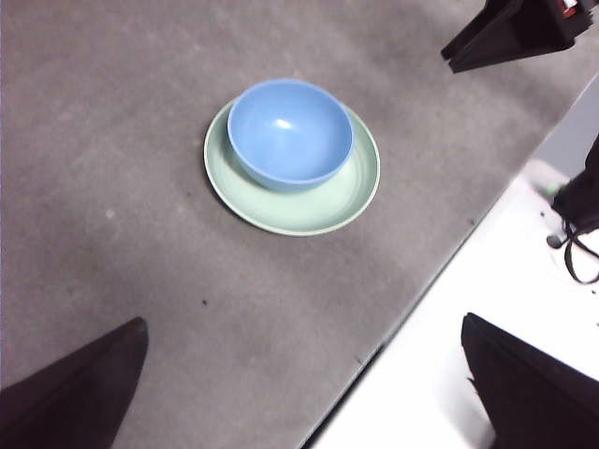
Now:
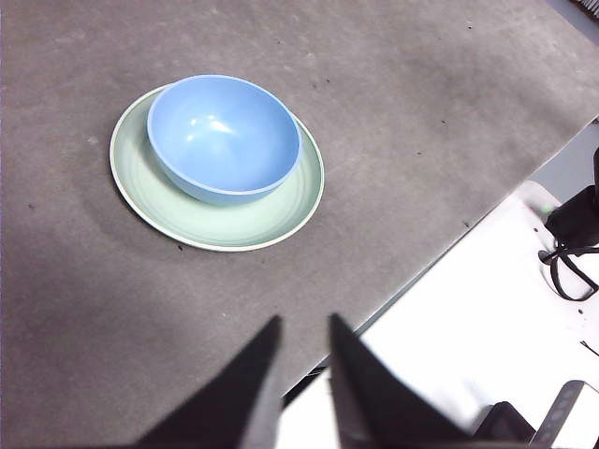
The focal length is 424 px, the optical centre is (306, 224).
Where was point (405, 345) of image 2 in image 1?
[422, 357]
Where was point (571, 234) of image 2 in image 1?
[578, 213]
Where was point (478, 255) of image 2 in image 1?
[486, 253]
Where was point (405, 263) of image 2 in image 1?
[414, 274]
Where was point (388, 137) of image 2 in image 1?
[384, 144]
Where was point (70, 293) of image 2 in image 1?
hidden
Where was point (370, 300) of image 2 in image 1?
[384, 318]
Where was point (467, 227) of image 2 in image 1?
[473, 225]
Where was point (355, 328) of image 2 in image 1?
[373, 348]
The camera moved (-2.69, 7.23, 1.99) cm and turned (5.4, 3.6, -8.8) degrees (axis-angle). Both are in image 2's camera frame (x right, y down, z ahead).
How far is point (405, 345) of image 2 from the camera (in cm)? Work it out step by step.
Match in image 1: (422, 357)
Lens distortion: small
Without the rotation = (422, 357) rotated by (-5.4, -3.6, 8.8) degrees = (372, 415)
Parallax in y = 415 − 345 = 70 px
Pixels from centre = 415 − 224 = 191 px
Depth = (focal length × move down − pixels from centre × move ahead) / parallax = (424 × 7.23 − 191 × 1.99) / 70 = (3065.52 − 380.09) / 70 = 2685.43 / 70 = 38.4 cm
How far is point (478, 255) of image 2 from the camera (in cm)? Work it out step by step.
Match in image 1: (486, 253)
Lens distortion: small
Without the rotation = (486, 253) rotated by (-5.4, -3.6, 8.8) degrees = (448, 317)
Parallax in y = 317 − 255 = 62 px
Pixels from centre = 317 − 224 = 93 px
Depth = (focal length × move down − pixels from centre × move ahead) / parallax = (424 × 7.23 − 93 × 1.99) / 62 = (3065.52 − 185.07) / 62 = 2880.45 / 62 = 46.5 cm
